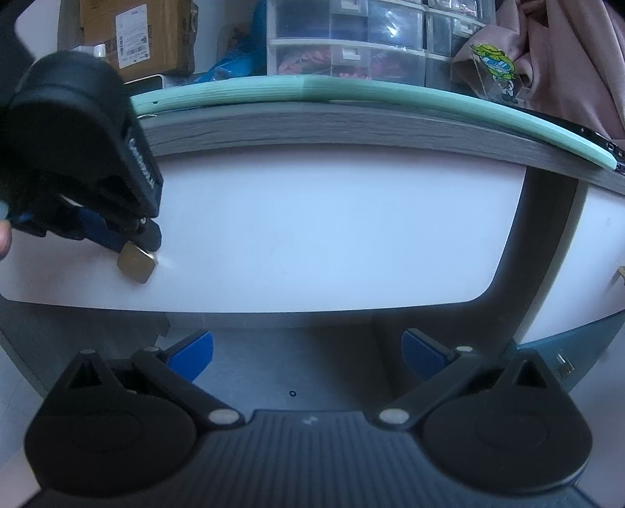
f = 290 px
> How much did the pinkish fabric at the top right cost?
I can't tell from the photo how much the fabric cost.
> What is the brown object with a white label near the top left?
It is a cardboard box.
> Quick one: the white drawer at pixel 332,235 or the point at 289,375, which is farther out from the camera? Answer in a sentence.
My answer is the point at 289,375.
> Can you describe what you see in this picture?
My gripper with blue pads is in front of a grey piece of furniture with a white front panel, where another black gripper is at a gold-coloured square knob, and a cardboard box, clear plastic drawers and pinkish fabric sit on top.
